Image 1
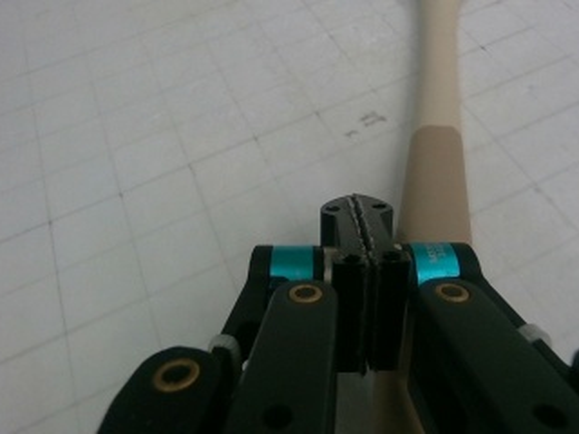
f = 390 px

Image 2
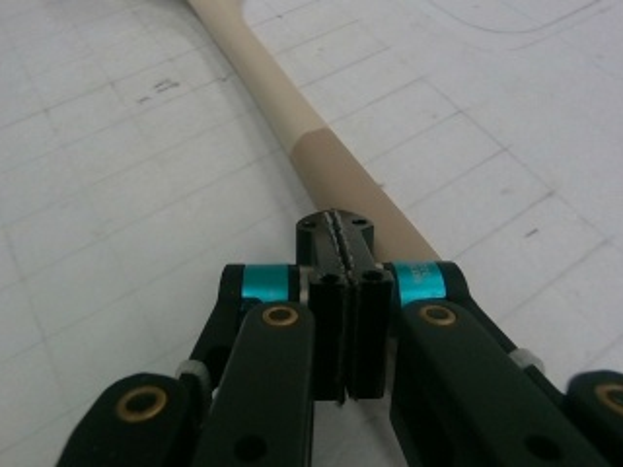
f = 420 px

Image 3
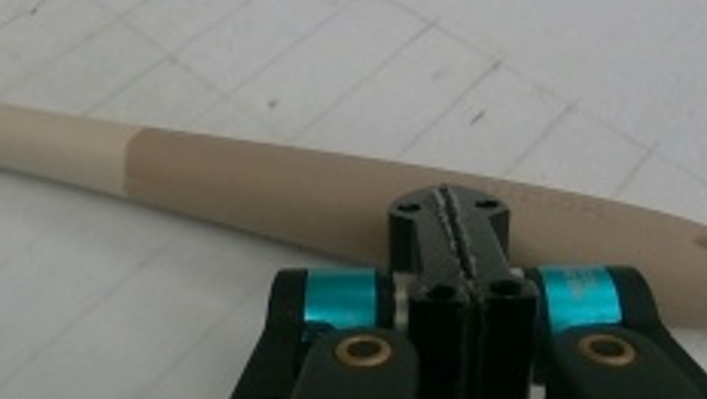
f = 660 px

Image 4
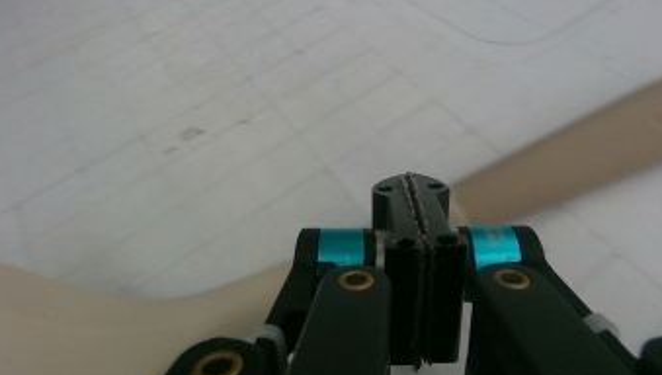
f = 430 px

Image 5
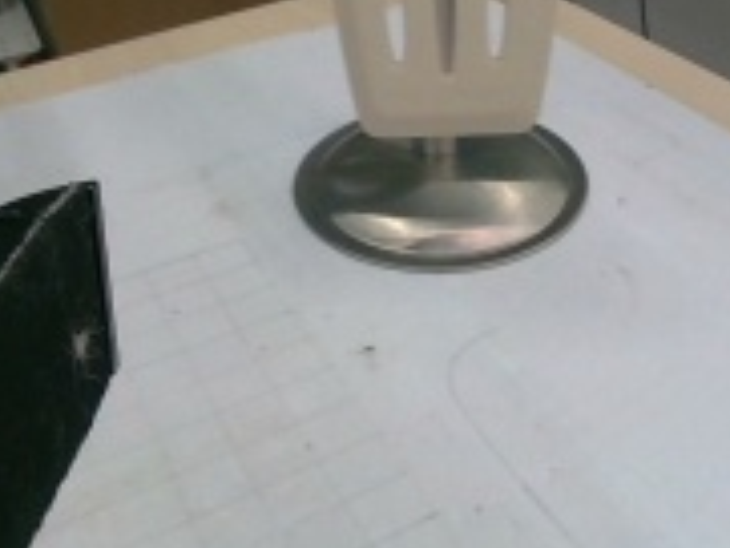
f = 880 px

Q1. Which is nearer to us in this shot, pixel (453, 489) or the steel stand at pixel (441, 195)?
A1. Pixel (453, 489)

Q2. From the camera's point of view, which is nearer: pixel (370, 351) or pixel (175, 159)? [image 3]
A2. Pixel (370, 351)

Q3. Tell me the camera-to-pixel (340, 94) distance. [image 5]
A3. 0.529 m

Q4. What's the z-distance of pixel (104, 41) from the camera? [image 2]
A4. 0.157 m

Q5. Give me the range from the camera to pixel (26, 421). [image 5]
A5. 0.081 m

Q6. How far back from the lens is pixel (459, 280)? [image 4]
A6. 0.073 m

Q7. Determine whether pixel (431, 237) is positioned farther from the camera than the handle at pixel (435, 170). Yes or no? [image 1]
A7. No

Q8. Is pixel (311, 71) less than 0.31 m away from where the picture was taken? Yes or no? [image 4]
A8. Yes

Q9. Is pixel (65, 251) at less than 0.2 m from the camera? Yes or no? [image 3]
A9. Yes

